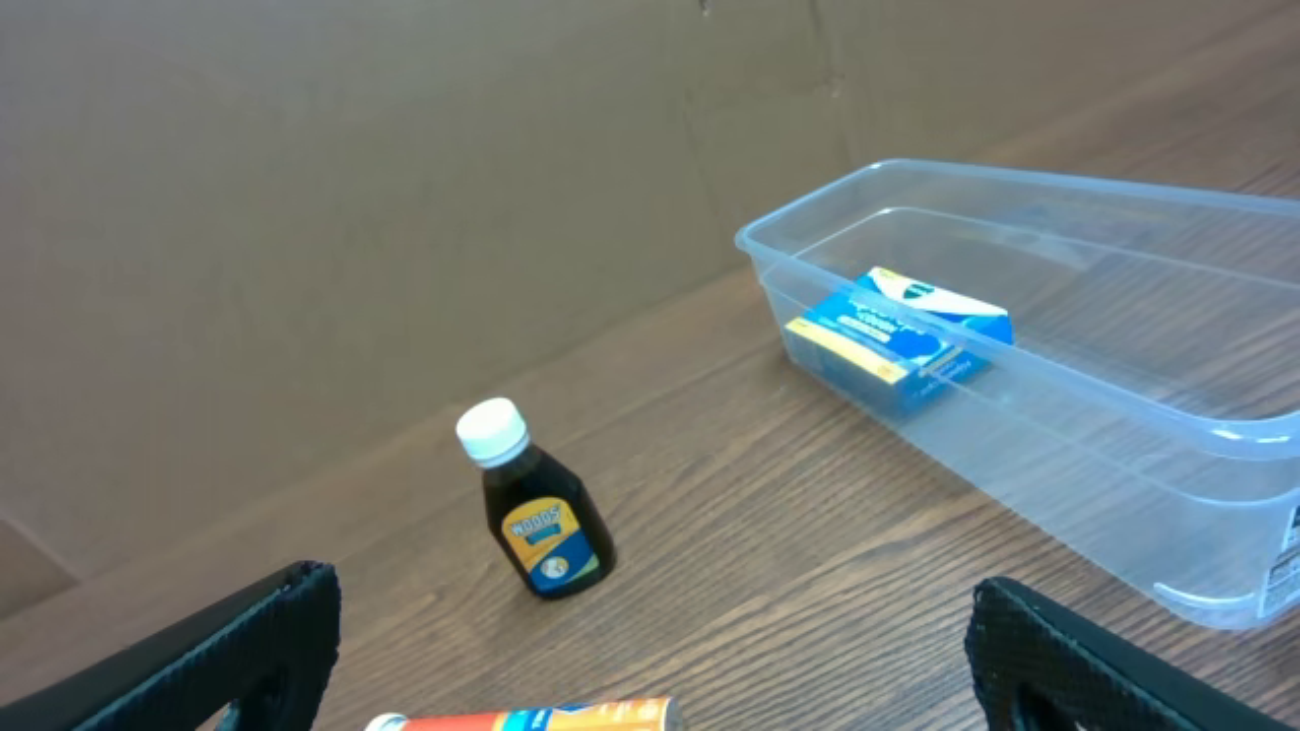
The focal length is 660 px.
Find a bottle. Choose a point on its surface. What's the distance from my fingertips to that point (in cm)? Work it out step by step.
Where the fingertips would meet: at (646, 600), depth ~ 9.5 cm
Bottle: at (549, 528), depth ~ 32.6 cm
Forward = object depth - fingertip depth = 32.6 - 9.5 = 23.1 cm
Right of the fingertips ~ -5.0 cm
Down from the fingertips ~ 4.6 cm
Total distance = sqrt(forward**2 + right**2 + down**2) = sqrt(23.1**2 + (-5.0)**2 + 4.6**2) = 24.1 cm
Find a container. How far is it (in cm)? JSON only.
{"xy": [1122, 427], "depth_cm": 20.6}
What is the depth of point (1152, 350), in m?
0.34
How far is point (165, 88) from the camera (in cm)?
46.0
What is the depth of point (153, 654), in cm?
6.4
